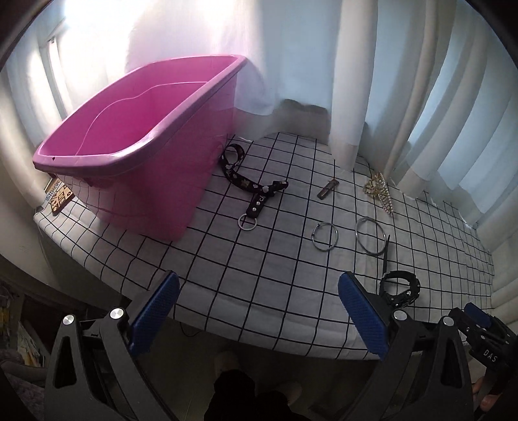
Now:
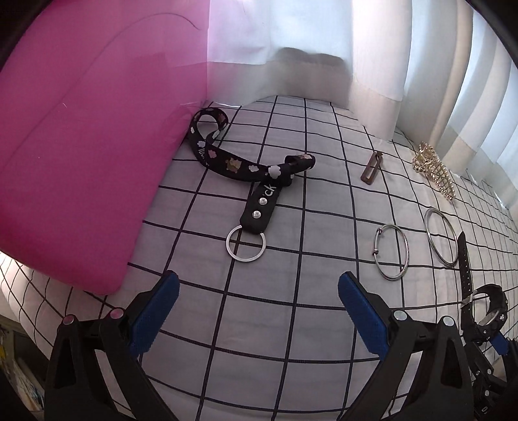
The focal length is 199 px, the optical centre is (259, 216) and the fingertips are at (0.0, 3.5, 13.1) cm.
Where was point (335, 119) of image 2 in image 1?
[314, 155]
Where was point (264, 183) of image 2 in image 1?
[260, 194]
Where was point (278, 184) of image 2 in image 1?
[266, 195]
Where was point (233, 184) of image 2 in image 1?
[244, 193]
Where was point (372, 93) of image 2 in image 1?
[339, 139]
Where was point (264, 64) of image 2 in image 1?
[271, 114]
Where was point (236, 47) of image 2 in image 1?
[252, 102]
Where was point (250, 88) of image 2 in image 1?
[260, 129]
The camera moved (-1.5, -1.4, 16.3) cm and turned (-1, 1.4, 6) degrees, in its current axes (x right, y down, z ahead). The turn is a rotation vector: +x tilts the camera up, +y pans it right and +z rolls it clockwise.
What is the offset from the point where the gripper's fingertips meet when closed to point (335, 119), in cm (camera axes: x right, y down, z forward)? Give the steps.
Same point in image 1: (314, 155)
Lens distortion: too large to triangulate
Depth by eye ~ 25.1 cm
Right of the camera ~ 11.2 cm
Down from the camera ~ -14.1 cm
Offset = (right, down, depth) - fingertips = (11.2, -14.1, 25.1) - (0.0, 3.5, 13.1) = (11.2, -17.6, 12.0) cm
Is that point where the fingertips would close? no
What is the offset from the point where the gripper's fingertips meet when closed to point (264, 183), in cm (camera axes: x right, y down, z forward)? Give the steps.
Same point in image 1: (260, 194)
Lens distortion: too large to triangulate
Depth by eye ~ 16.7 cm
Right of the camera = (x - centre x) * depth / focal length = (264 - 259) * 16.7 / 199 = 0.4 cm
Down from the camera = (y - centre y) * depth / focal length = (183 - 216) * 16.7 / 199 = -2.8 cm
Offset = (right, down, depth) - fingertips = (0.4, -2.8, 16.7) - (0.0, 3.5, 13.1) = (0.4, -6.3, 3.6) cm
Is that point where the fingertips would close? no
